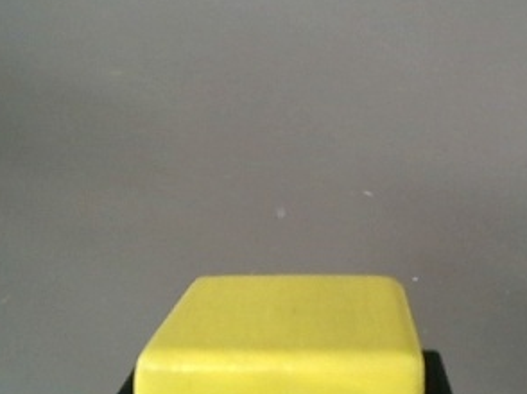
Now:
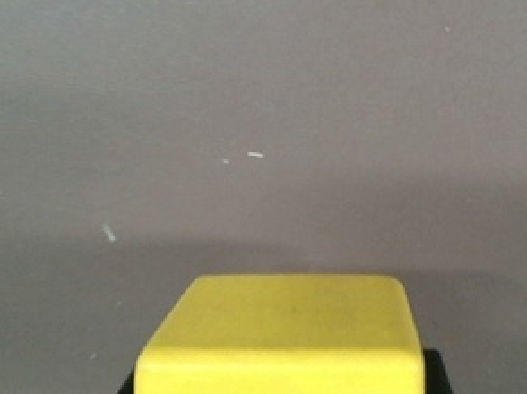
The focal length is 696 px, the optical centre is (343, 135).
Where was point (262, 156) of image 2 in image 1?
[372, 192]
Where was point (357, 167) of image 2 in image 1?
[420, 210]
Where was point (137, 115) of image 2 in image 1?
[313, 155]
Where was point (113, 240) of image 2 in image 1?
[283, 215]
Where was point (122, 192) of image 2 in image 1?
[295, 191]
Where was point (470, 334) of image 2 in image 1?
[455, 307]
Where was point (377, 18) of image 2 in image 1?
[450, 139]
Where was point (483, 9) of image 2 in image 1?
[505, 148]
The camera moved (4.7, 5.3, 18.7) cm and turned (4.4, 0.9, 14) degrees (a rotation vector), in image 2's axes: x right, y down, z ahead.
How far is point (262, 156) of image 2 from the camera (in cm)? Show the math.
Match in image 1: (372, 192)
Lens distortion: small
Corrected for the turn = (372, 192) rotated by (-4.4, -0.9, -14) degrees = (381, 238)
Disparity in x = 381 − 262 = 119 px
Pixels from centre = 381 − 343 = 38 px
Depth = (focal length × move right − pixels from centre × move ahead) / disparity = (696 × 4.7 − 38 × 18.7) / 119 = (3271.2 − 710.6) / 119 = 2560.6 / 119 = 21.5 cm
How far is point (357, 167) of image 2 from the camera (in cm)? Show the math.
Match in image 1: (420, 210)
Lens distortion: small
Corrected for the turn = (420, 210) rotated by (-4.4, -0.9, -14) degrees = (432, 244)
Disparity in y = 244 − 167 = 77 px
Pixels from centre = 244 − 135 = 109 px
Depth = (focal length × move down − pixels from centre × move ahead) / disparity = (696 × 5.3 − 109 × 18.7) / 77 = (3688.8 − 2038.3) / 77 = 1650.5 / 77 = 21.4 cm
